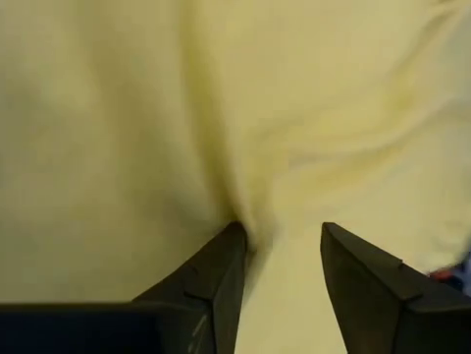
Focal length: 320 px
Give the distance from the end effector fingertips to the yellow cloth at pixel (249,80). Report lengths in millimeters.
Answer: The yellow cloth at pixel (249,80) is 63 millimetres away.
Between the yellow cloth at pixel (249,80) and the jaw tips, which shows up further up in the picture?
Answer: In the picture, the yellow cloth at pixel (249,80) appears further up.
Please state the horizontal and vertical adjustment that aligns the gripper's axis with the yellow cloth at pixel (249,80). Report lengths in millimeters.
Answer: In gripper coordinates, pointing the fingers straight at the yellow cloth at pixel (249,80) calls for a shift of 14 millimetres to the left and 49 millimetres up.
